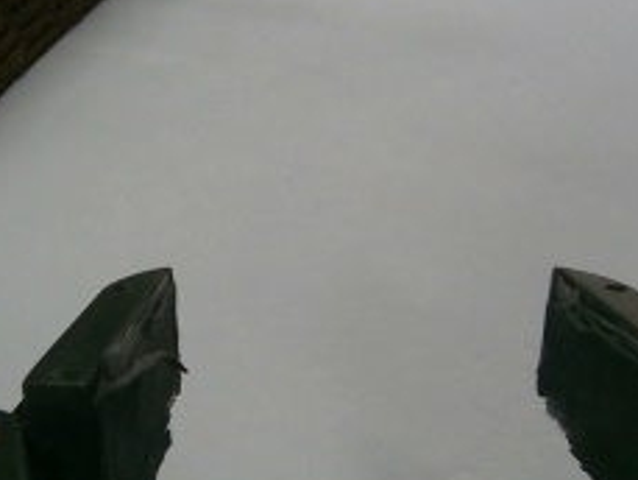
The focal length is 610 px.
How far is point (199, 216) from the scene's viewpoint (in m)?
0.265

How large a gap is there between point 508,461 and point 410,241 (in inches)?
3.34

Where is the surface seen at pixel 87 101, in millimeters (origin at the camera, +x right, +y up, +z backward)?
(-131, 78, -345)

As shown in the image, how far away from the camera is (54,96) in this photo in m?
0.359

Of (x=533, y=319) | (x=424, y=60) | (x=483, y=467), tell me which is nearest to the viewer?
(x=483, y=467)

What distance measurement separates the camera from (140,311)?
3.40 inches

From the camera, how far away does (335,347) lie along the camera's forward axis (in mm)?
208

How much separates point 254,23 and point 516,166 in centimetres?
17.7

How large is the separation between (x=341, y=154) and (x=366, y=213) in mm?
35

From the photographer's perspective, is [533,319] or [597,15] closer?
[533,319]

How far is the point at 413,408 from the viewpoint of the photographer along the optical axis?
188 millimetres

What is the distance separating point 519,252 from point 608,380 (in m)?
0.129

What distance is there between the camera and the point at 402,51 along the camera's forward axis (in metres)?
0.285

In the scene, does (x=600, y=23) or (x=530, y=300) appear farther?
(x=600, y=23)

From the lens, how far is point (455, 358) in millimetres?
193

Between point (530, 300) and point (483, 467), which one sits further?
point (530, 300)

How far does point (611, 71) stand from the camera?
0.240m

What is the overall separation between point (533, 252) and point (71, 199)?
0.716ft

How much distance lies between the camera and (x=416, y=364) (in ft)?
0.642

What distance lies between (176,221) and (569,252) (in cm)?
16.0

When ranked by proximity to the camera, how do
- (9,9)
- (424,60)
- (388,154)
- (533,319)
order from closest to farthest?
1. (533,319)
2. (388,154)
3. (424,60)
4. (9,9)

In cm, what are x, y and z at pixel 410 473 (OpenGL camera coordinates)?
(2.7, -6.9, -17.7)

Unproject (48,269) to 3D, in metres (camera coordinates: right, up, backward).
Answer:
(-0.125, -0.014, -0.276)
